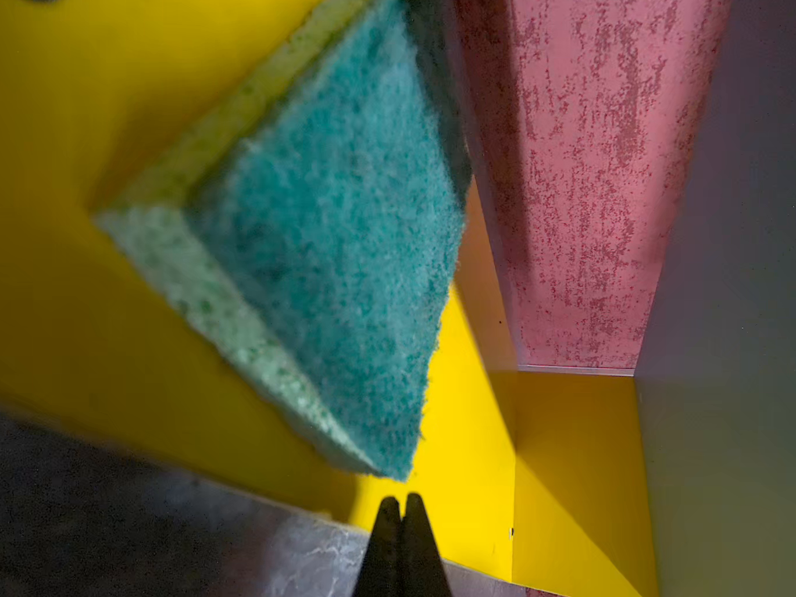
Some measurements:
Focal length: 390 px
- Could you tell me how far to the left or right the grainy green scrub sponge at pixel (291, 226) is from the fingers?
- Left 1.5 centimetres
